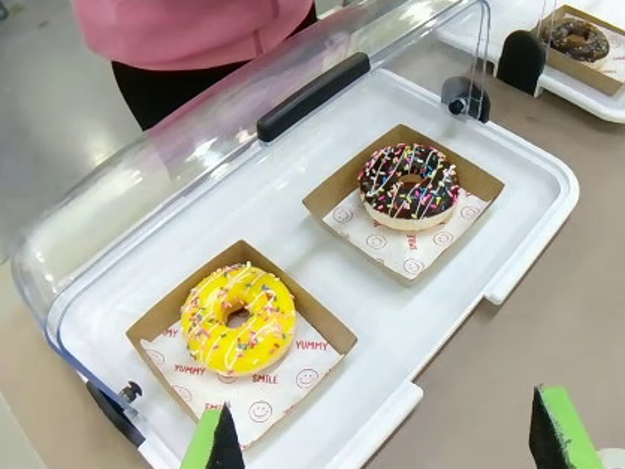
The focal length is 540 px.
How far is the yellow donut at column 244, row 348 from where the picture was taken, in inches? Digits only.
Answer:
15.8
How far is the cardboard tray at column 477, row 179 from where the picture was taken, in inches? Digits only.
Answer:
20.2
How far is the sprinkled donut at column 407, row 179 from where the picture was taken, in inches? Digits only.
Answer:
19.2
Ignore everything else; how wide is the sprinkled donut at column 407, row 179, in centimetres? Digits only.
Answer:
9.0
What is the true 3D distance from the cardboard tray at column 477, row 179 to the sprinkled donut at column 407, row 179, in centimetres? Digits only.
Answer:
7.6
